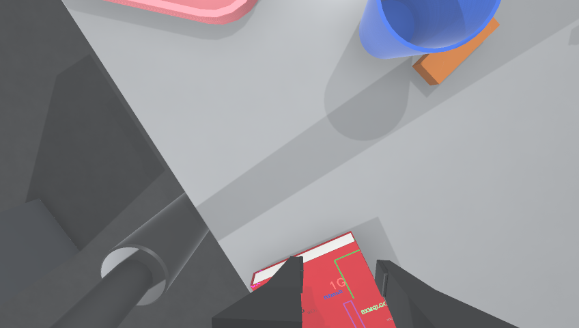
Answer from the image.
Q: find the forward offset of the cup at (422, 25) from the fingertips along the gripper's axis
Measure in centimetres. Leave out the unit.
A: 15.9
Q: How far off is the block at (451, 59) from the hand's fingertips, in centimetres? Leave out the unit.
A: 25.1
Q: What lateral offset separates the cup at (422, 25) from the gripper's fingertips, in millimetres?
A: right by 102
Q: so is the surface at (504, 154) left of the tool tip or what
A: no
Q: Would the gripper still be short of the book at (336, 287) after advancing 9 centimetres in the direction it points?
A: yes
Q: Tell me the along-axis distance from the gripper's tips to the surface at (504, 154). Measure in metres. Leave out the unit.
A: 0.180
